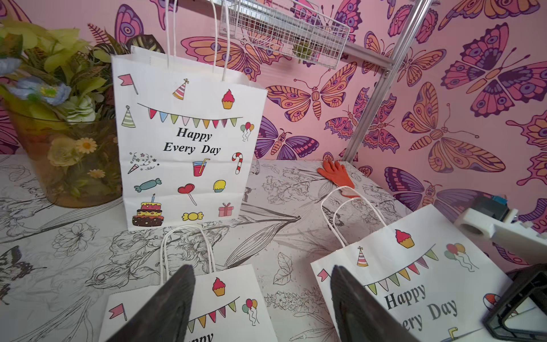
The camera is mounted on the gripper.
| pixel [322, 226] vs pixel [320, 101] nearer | Pixel [322, 226] |
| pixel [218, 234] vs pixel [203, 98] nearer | Pixel [203, 98] |
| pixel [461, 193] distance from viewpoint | 22.5 in |
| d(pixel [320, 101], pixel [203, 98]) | 21.6 in |
